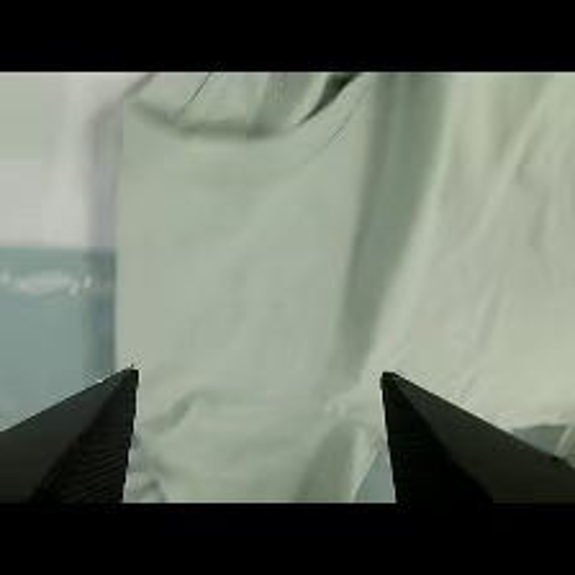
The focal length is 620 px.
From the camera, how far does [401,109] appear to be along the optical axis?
0.354 metres

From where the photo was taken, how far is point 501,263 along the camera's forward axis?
1.543 ft

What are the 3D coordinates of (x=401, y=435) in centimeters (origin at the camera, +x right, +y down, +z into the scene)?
(2.4, 2.4, 10.9)

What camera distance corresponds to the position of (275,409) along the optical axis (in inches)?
15.47

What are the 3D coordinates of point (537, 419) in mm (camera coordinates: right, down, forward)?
(274, 124, 625)

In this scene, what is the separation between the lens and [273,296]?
0.353 metres

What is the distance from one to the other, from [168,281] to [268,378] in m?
0.101

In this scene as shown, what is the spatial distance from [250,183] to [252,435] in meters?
0.163

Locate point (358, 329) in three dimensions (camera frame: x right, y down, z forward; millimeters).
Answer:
(59, 21, 406)

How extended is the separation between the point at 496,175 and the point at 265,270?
0.193 meters

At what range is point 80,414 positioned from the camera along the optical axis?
0.093 meters

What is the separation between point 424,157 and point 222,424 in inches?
8.08

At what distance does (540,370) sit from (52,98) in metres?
0.500

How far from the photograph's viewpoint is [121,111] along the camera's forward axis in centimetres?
26.7

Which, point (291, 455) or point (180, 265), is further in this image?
point (291, 455)

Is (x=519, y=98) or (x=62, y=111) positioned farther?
(x=519, y=98)

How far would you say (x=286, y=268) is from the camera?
351 mm

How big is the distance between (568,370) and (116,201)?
1.680ft

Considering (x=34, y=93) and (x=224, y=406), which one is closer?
(x=34, y=93)

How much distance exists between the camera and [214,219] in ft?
1.027

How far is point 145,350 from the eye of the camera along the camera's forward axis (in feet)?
1.043
